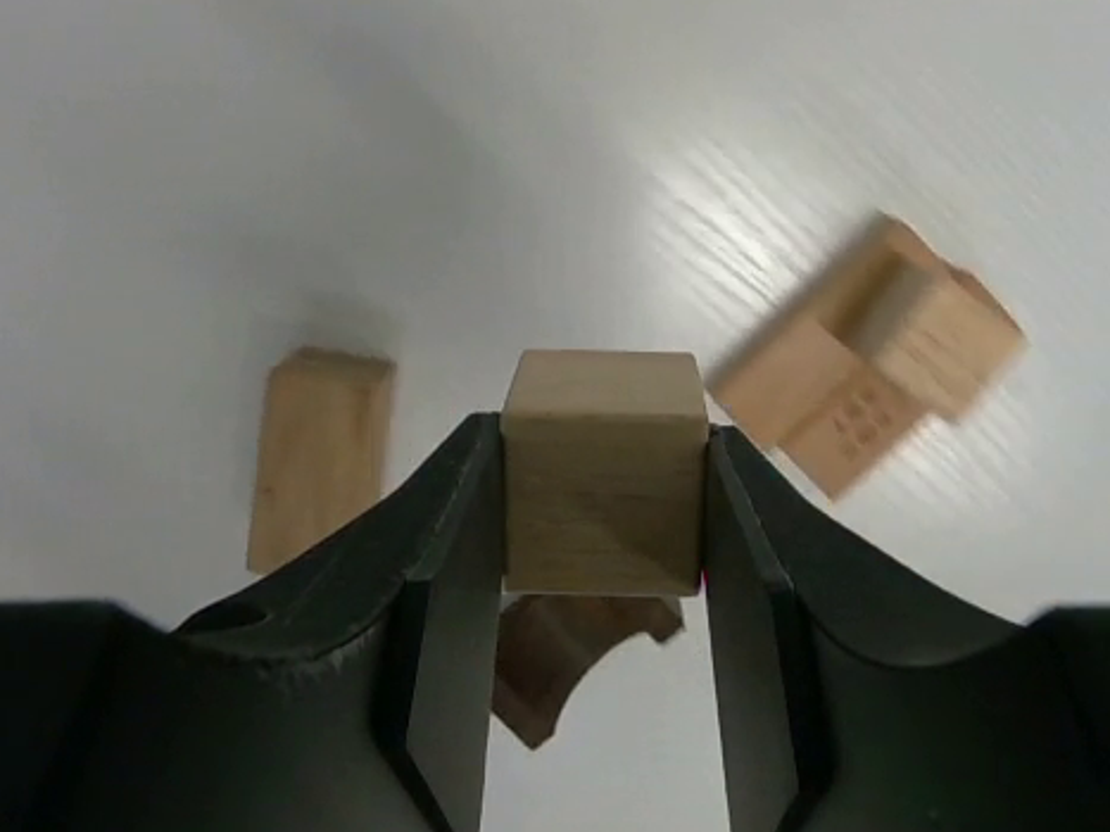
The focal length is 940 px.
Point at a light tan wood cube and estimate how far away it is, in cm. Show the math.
Position in the image: (600, 469)
Opposite edges: (599, 596), (605, 353)
Size in pixels = sqrt((605 - 599)**2 + (596 - 353)**2) = 243 px
True size ~ 3.8 cm
Depth = focal length * true size / size in pixels = 940 * 3.8 / 243 = 14.7 cm
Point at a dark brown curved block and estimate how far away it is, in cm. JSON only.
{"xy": [566, 659], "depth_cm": 27.7}
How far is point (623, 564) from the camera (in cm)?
13.8
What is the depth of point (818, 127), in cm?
27.2
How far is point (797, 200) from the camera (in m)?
0.276
